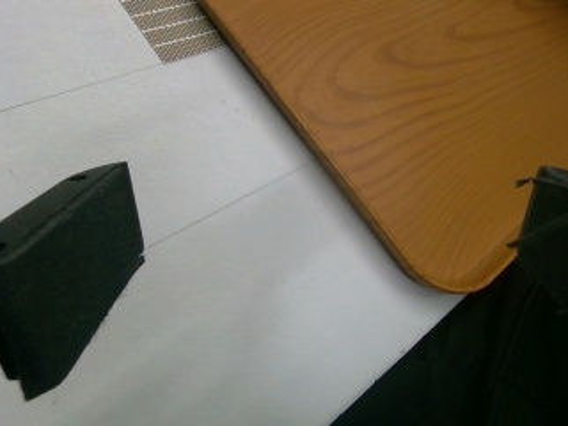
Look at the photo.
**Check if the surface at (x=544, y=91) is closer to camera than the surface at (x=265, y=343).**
No.

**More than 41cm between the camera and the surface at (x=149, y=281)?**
No.

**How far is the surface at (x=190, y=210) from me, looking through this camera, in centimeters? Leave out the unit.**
19

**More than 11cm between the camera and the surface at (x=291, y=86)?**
Yes.

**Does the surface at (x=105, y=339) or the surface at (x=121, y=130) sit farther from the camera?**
surface at (x=121, y=130)

